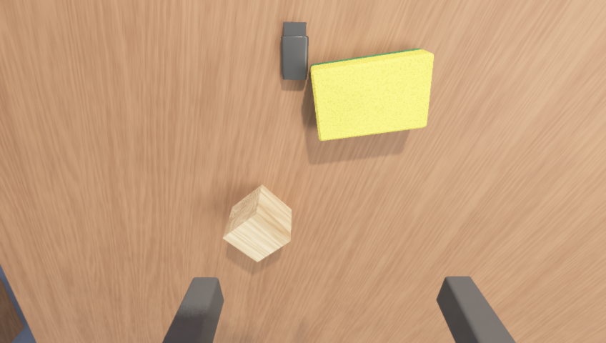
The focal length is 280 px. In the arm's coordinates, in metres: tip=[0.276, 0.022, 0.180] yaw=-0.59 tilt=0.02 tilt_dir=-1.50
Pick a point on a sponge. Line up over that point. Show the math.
Sponge: at (371, 93)
Spot straight below the gripper: (312, 120)
Offset right in the picture: about 0.045 m
Offset up in the picture: about 0.033 m
Picture right, in the arm's axes = (cos(yaw), sin(yaw)) = (cos(-0.59), sin(-0.59)) = (0.831, -0.556)
Picture up, in the arm's axes = (-sin(yaw), cos(yaw)) = (0.556, 0.831)
Move = offset right * picture right + offset up * picture up = 0.045 * (0.831, -0.556) + 0.033 * (0.556, 0.831) = (0.056, 0.002) m
Goal = tip + move = (0.276, 0.022) + (0.056, 0.002) = (0.332, 0.024) m
Distance to move = sqrt(0.056^2 + 0.002^2) = 0.056 m
Already lined up (within 0.02 m)? 0.056 >= 0.02, so no
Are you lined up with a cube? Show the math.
Cube: at (259, 224)
Spot straight below the gripper: (312, 120)
Offset right in the picture: about -0.051 m
Offset up in the picture: about -0.085 m
Picture right, in the arm's axes = (cos(yaw), sin(yaw)) = (cos(-0.59), sin(-0.59)) = (0.831, -0.556)
Picture up, in the arm's axes = (-sin(yaw), cos(yaw)) = (0.556, 0.831)
Move = offset right * picture right + offset up * picture up = -0.051 * (0.831, -0.556) + (-0.085) * (0.556, 0.831) = (-0.090, -0.042) m
Goal = tip + move = (0.276, 0.022) + (-0.090, -0.042) = (0.186, -0.020) m
Distance to move = sqrt((-0.090)^2 + (-0.042)^2) = 0.099 m
Lined up (within 0.02 m)? 0.099 >= 0.02, so no
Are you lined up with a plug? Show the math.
Plug: at (294, 51)
Spot straight below the gripper: (312, 120)
Offset right in the picture: about -0.015 m
Offset up in the picture: about 0.061 m
Picture right, in the arm's axes = (cos(yaw), sin(yaw)) = (cos(-0.59), sin(-0.59)) = (0.831, -0.556)
Picture up, in the arm's axes = (-sin(yaw), cos(yaw)) = (0.556, 0.831)
Move = offset right * picture right + offset up * picture up = -0.015 * (0.831, -0.556) + 0.061 * (0.556, 0.831) = (0.021, 0.059) m
Goal = tip + move = (0.276, 0.022) + (0.021, 0.059) = (0.297, 0.081) m
Distance to move = sqrt(0.021^2 + 0.059^2) = 0.063 m
Lined up (within 0.02 m)? 0.063 >= 0.02, so no
